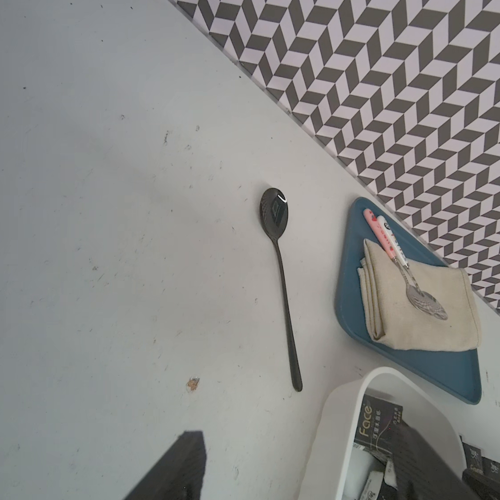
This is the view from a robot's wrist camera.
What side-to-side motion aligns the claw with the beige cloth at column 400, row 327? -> 16.2 centimeters right
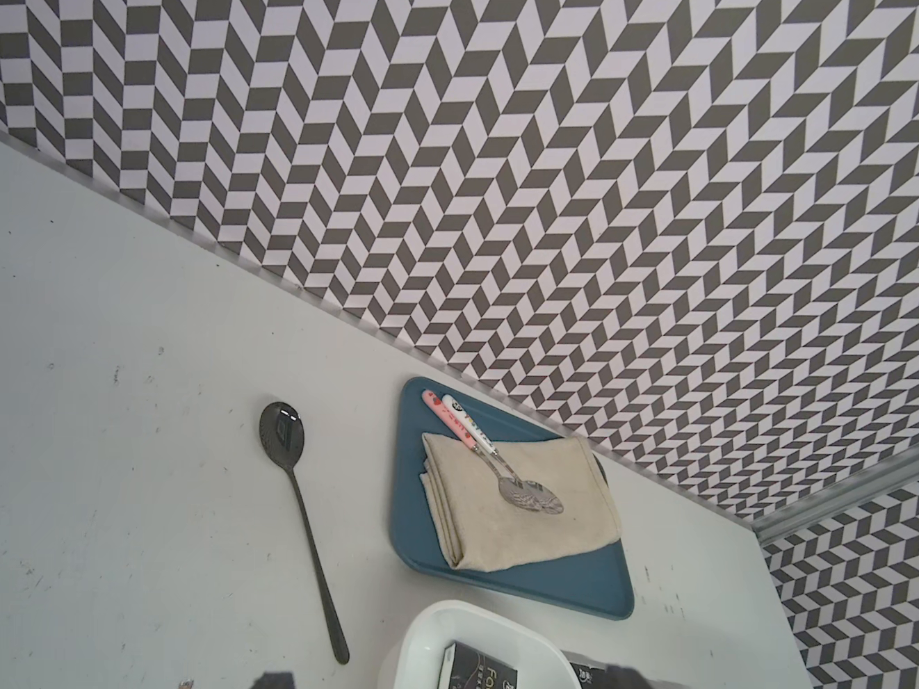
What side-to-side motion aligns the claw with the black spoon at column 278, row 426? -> 12.5 centimeters left
